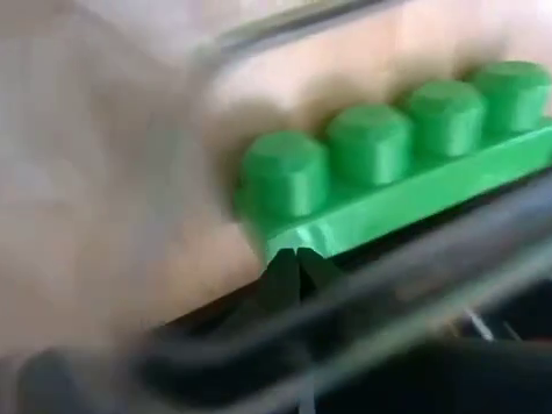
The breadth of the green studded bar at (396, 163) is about 1.8 inches.
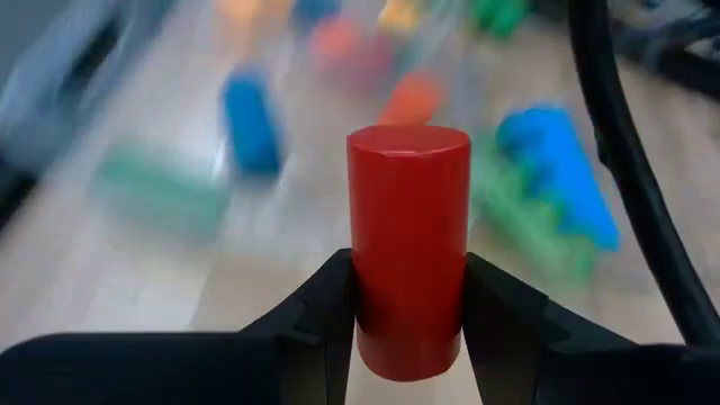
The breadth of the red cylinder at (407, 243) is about 1.1 inches.
